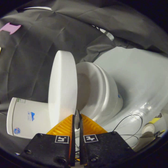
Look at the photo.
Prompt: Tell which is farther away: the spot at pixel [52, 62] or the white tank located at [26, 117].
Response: the spot at pixel [52, 62]

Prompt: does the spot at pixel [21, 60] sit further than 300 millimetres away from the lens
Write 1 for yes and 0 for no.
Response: 1

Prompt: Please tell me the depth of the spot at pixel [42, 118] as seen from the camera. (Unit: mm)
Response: ~410 millimetres

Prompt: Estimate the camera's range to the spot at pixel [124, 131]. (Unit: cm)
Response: ~37.9 centimetres

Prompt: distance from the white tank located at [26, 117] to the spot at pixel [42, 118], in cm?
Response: ~11.9 centimetres

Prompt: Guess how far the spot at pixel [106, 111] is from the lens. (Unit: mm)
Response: ~225 millimetres

